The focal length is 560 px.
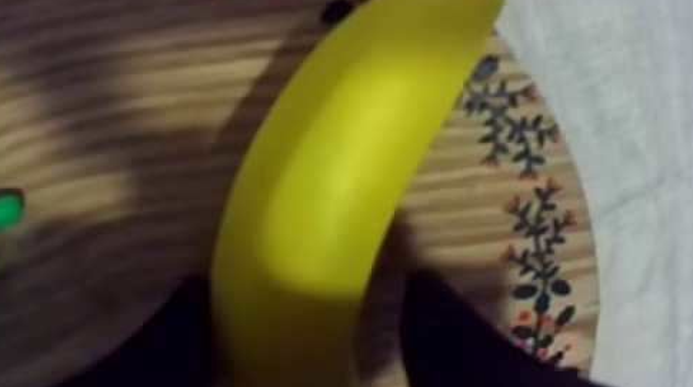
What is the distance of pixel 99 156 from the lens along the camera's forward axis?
0.13m

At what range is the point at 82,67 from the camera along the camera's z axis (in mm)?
125

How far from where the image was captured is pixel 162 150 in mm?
135

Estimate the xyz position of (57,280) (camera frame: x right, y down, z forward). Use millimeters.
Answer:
(-80, 25, 138)

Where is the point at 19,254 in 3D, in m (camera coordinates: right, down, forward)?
(-0.090, 0.017, 0.133)

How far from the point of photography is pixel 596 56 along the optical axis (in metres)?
0.18

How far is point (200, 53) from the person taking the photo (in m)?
0.13

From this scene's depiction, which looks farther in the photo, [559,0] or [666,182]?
[666,182]

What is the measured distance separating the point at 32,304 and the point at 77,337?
0.02m

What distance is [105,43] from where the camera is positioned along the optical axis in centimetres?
12.5

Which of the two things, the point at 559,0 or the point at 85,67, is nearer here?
the point at 85,67

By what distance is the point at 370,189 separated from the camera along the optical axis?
10.9 centimetres

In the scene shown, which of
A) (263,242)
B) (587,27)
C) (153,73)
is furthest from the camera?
(587,27)

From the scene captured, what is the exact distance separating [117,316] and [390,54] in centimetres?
10.3

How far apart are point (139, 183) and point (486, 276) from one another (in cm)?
10.1

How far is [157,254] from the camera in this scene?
0.463 ft

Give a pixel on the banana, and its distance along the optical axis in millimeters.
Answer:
(337,200), 108 millimeters

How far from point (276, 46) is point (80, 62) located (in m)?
0.05
